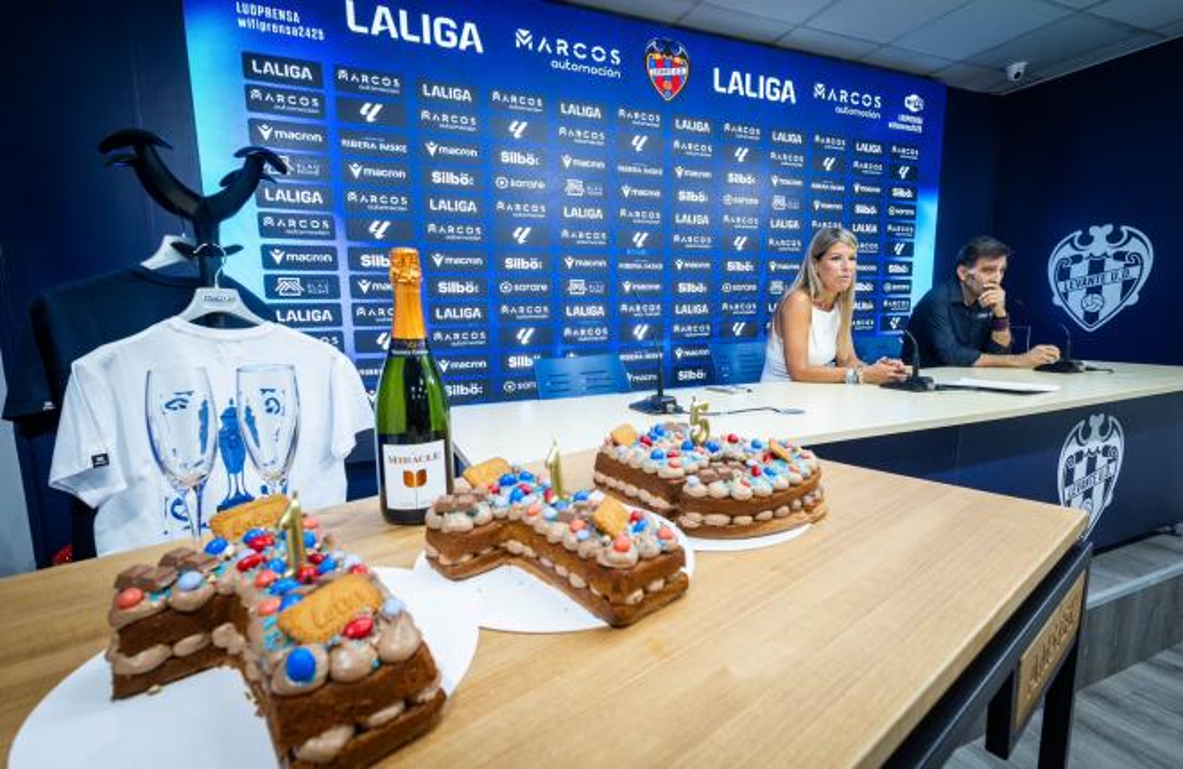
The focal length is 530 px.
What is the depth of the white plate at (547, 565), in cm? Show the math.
Edge pixels: (429, 565), (689, 565)
Real size across the line of sight: about 31.0 cm
Apparent size = 689 - 429 = 260 px
Distance from the camera = focal length * real size / apparent size = 530 * 31.0 / 260 = 63.2 cm
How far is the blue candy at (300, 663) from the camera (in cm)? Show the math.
Edge pixels: (300, 646), (300, 683)
Real size across the line of sight: about 2.7 cm
Apparent size = 683 - 646 = 37 px
Distance from the camera = focal length * real size / apparent size = 530 * 2.7 / 37 = 38.7 cm
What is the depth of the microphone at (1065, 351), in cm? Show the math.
Edge pixels: (1036, 368), (1087, 368)
Real size across the line of sight: about 27.5 cm
Apparent size = 1087 - 1036 = 51 px
Distance from the camera = focal length * real size / apparent size = 530 * 27.5 / 51 = 285.8 cm
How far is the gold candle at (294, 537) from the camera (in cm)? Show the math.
Edge pixels: (291, 498), (296, 576)
Real size across the line of sight: about 7.6 cm
Apparent size = sqrt((296 - 291)^2 + (576 - 498)^2) = 78 px
Distance from the camera = focal length * real size / apparent size = 530 * 7.6 / 78 = 51.6 cm
